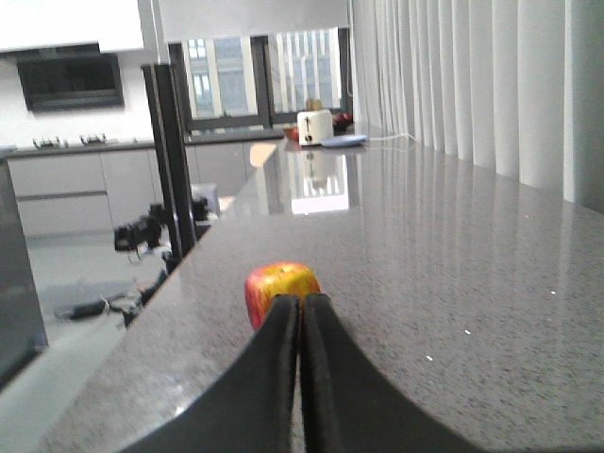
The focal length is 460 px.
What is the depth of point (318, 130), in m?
2.24
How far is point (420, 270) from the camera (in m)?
0.57
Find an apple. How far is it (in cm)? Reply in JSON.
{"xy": [280, 281], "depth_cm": 39.6}
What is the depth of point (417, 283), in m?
0.53
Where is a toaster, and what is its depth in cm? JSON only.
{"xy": [315, 125], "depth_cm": 223.6}
